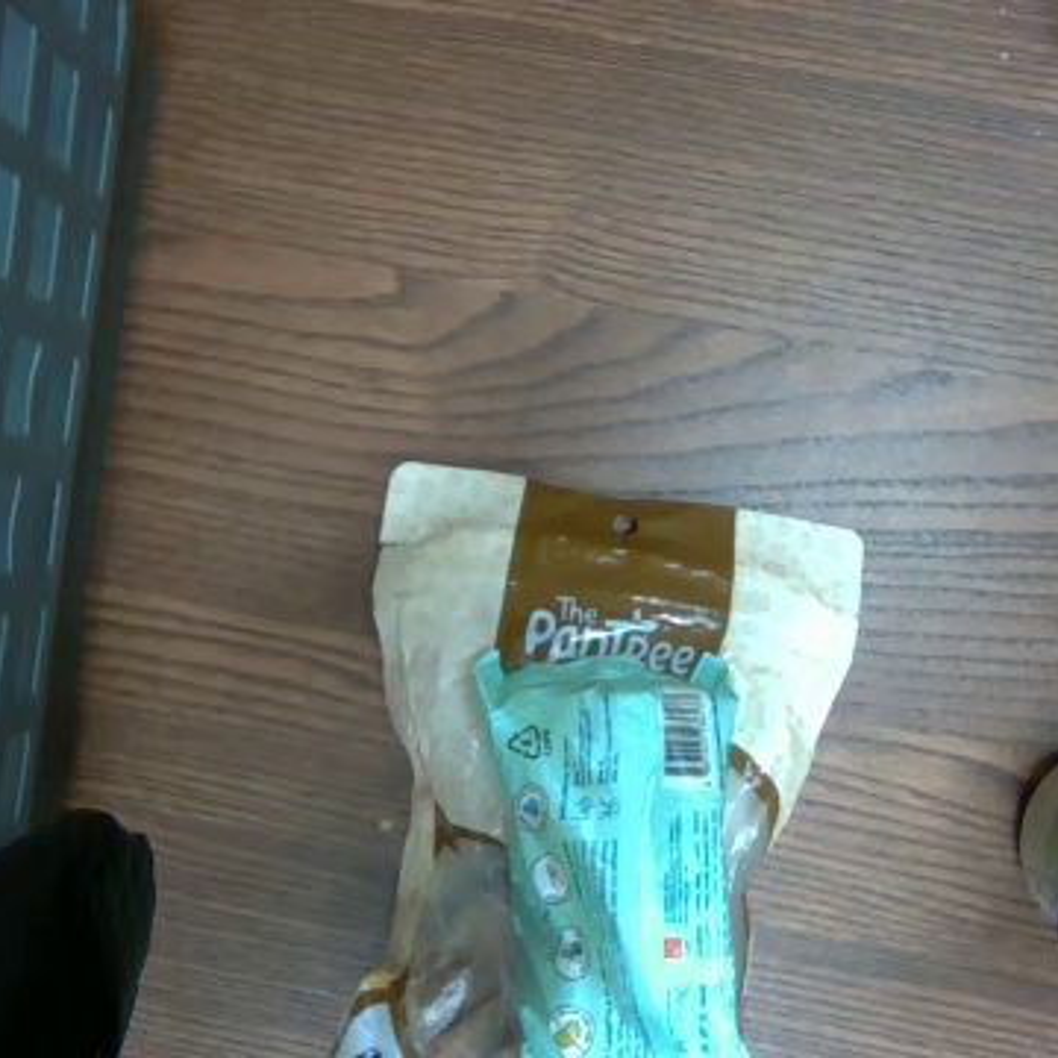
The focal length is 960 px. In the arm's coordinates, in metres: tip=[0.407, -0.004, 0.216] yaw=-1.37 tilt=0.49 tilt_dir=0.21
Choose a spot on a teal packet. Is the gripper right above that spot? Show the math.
Teal packet: at (609, 733)
Spot straight below the gripper: (596, 671)
Gap right in the image: about 0.004 m
Gap up in the image: about -0.016 m
Image right, in the arm's axes = (cos(yaw), sin(yaw)) = (cos(-1.37), sin(-1.37)) = (0.199, -0.980)
Image up, in the arm's axes = (-sin(yaw), cos(yaw)) = (0.980, 0.199)
Move = gap right * image right + gap up * image up = 0.004 * (0.199, -0.980) + (-0.016) * (0.980, 0.199) = (-0.015, -0.007) m
Goal = tip + move = (0.407, -0.004) + (-0.015, -0.007) = (0.392, -0.011) m
Distance to move = sqrt((-0.015)^2 + (-0.007)^2) = 0.017 m
Lined up (within 0.02 m)? 0.017 < 0.02, so yes
